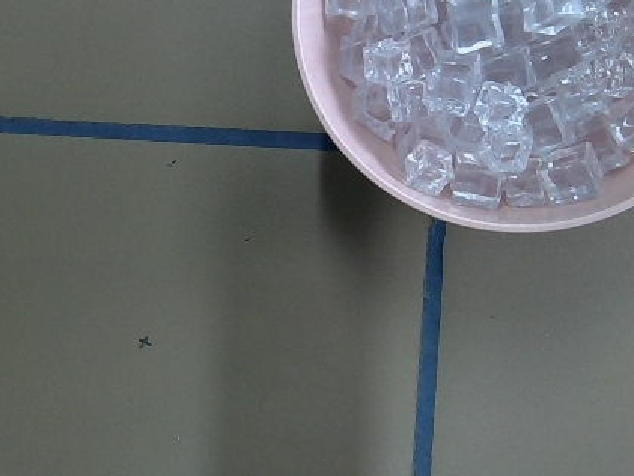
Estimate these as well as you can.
Depth estimate for pixel 563,121, please. Tell me briefly. 33.4 centimetres, roughly.
Estimate the depth separation of pixel 74,217 relative to pixel 559,118. Answer in a sentence. Pixel 74,217 is 9.8 centimetres farther back.
How far away does pixel 91,469 sit from the point where this was shot? Tell me briefly. Roughly 42.8 centimetres.
What depth does the camera see pixel 80,470 at? Tell me briefly. 42.9 centimetres from the camera.
How far back from the lens is pixel 106,408? Tell me briefly. Depth: 42.8 centimetres.
Tell me how far into the scene pixel 536,407 sits, measured from the camera. Tell me briefly. Roughly 39.1 centimetres.
Kindly provide the distance between pixel 74,217 and pixel 536,407. Tell me briefly. About 29.4 centimetres apart.
